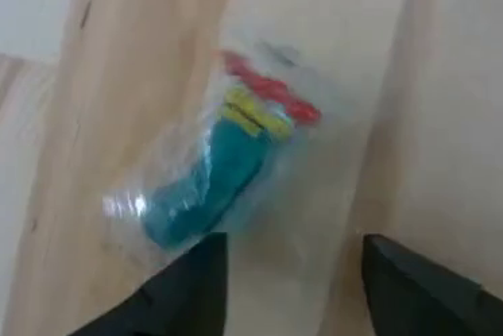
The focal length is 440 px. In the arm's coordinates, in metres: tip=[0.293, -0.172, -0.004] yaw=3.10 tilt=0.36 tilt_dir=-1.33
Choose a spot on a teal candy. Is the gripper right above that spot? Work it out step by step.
Teal candy: at (206, 180)
Spot straight below the gripper: (297, 251)
Gap right in the image ≈ -0.022 m
Gap up in the image ≈ 0.019 m
Image right, in the arm's axes = (cos(yaw), sin(yaw)) = (cos(3.10), sin(3.10)) = (-0.999, 0.042)
Image up, in the arm's axes = (-sin(yaw), cos(yaw)) = (-0.042, -0.999)
Move = gap right × image right + gap up × image up = -0.022 × (-0.999, 0.042) + 0.019 × (-0.042, -0.999) = (0.021, -0.020) m
Goal = tip + move = (0.293, -0.172) + (0.021, -0.020) = (0.314, -0.192) m
Distance to move = √(0.021² + (-0.020)²) = 0.029 m
Lined up (within 0.02 m)? 0.029 ≥ 0.02, so no
